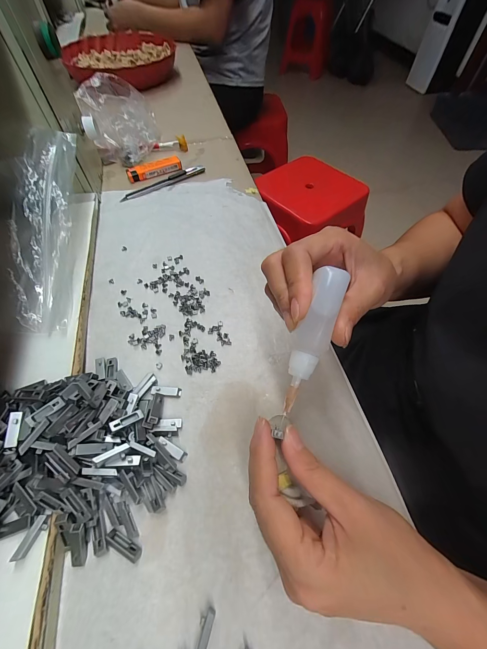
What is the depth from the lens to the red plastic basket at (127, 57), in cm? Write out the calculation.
Opposite edges: (61, 55), (174, 64)
Real size across the view ≈ 24.8 cm
Size in pixels = √((174 − 61)² + (64 − 55)²) = 113 px
Focal length ≈ 270 px
Distance from the camera = focal length × real size ÷ size in pixels = 270 × 24.8 ÷ 113 = 59.3 cm
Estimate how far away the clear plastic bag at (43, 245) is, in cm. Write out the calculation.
Opposite edges: (44, 130), (39, 333)
Real size across the view ≈ 19.6 cm
Size in pixels = √((44 − 39)² + (333 − 130)²) = 203 px
Distance from the camera = focal length × real size ÷ size in pixels = 270 × 19.6 ÷ 203 = 26.1 cm
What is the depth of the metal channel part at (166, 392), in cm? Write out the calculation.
Opposite edges: (150, 390), (181, 393)
Real size across the view ≈ 2.6 cm
Size in pixels = √((181 − 150)² + (393 − 390)²) = 31 px
Distance from the camera = focal length × real size ÷ size in pixels = 270 × 2.6 ÷ 31 = 22.6 cm
